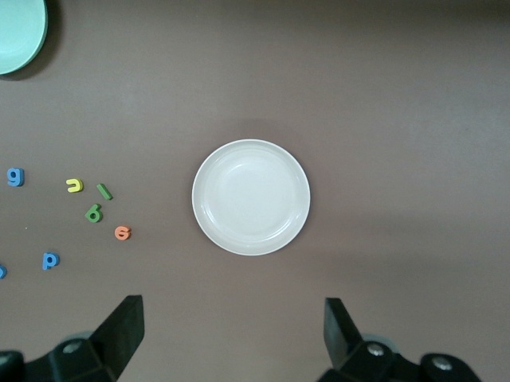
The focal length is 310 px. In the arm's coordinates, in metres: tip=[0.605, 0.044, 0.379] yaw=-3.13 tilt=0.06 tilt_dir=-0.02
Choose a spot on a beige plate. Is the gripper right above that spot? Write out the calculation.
Beige plate: pixel (250, 197)
Going straight down, the gripper lands at: (261, 201)
Gap right in the image ≈ -0.018 m
Gap up in the image ≈ 0.007 m
Image right, in the arm's axes = (cos(yaw), sin(yaw)) = (cos(-3.13), sin(-3.13)) = (-1.000, -0.012)
Image up, in the arm's axes = (-sin(yaw), cos(yaw)) = (0.012, -1.000)
Move = gap right × image right + gap up × image up = -0.018 × (-1.000, -0.012) + 0.007 × (0.012, -1.000) = (0.018, -0.007) m
Goal = tip + move = (0.605, 0.044) + (0.018, -0.007) = (0.623, 0.037) m
Distance to move = √(0.018² + (-0.007)²) = 0.019 m
Lined up (within 0.02 m)? 0.019 < 0.02, so yes
